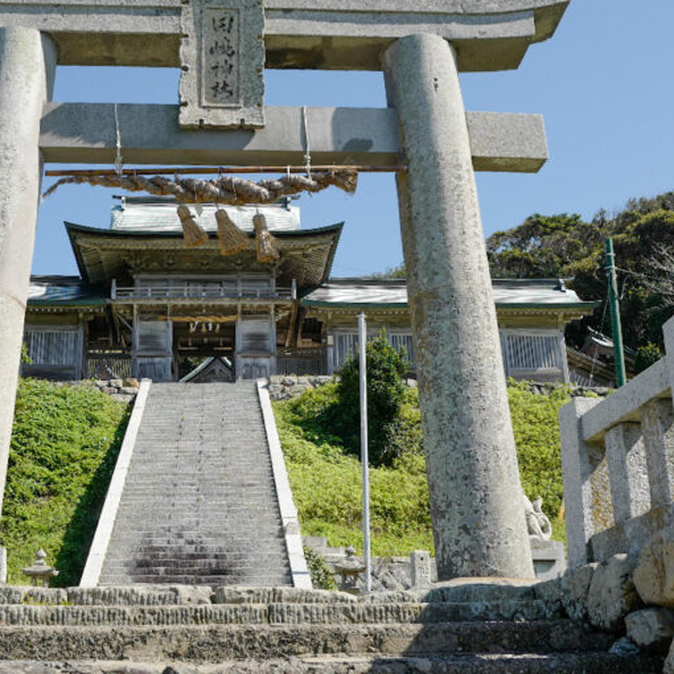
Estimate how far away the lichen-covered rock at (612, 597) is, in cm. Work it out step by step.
Edges: (615, 554), (615, 631)
True size: about 34.7 cm
Size in the image = 631 - 554 = 77 px
Focal length: about 960 px
Depth = focal length * true size / size in the image = 960 * 34.7 / 77 = 432.6 cm
